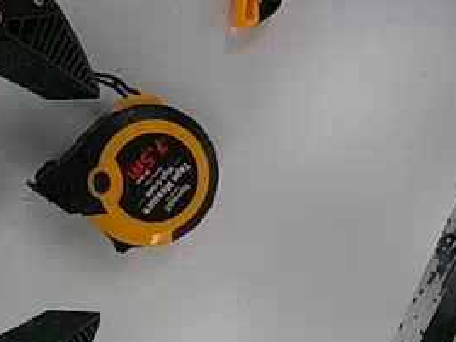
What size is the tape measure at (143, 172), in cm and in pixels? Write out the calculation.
True size: about 7.2 cm
Edge pixels: (94, 222), (195, 121)
Apparent size = sqrt((195 - 94)^2 + (222 - 121)^2) = 143 px
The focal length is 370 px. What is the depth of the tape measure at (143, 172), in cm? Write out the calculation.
Distance from the camera = focal length * true size / apparent size = 370 * 7.2 / 143 = 18.6 cm
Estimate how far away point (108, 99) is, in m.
0.209
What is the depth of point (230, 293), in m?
0.281
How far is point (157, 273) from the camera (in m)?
0.246
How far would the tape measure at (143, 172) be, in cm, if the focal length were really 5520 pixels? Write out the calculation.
Distance from the camera = focal length * true size / apparent size = 5520 * 7.2 / 143 = 277.9 cm
